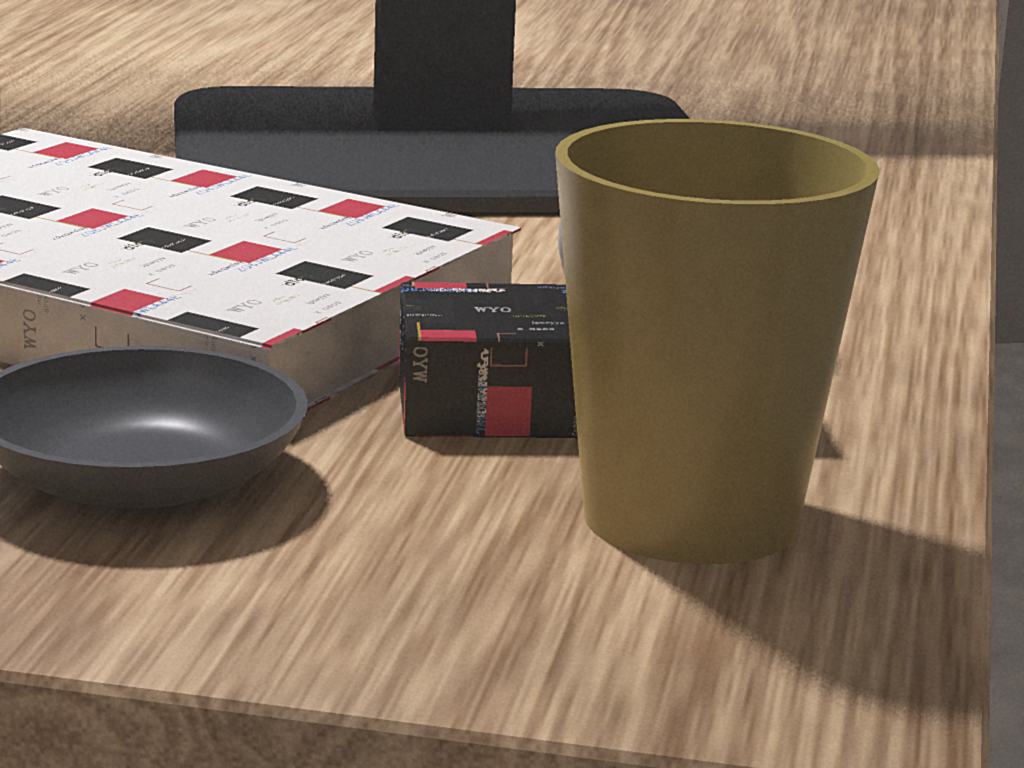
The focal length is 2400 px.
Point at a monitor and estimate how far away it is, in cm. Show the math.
Pixel: (414, 118)
Endpoints: (174, 108), (680, 108)
Span in pixels = 680 − 174 = 506 px
Actual span ≈ 21.8 cm
Depth = focal length × actual span ÷ span in pixels = 2400 × 21.8 ÷ 506 = 103.4 cm
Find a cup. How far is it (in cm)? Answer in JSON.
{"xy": [705, 325], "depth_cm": 58.8}
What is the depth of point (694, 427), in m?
0.60
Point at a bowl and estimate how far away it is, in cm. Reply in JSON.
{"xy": [144, 423], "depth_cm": 68.2}
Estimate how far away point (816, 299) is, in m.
0.59
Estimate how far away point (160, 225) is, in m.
0.79
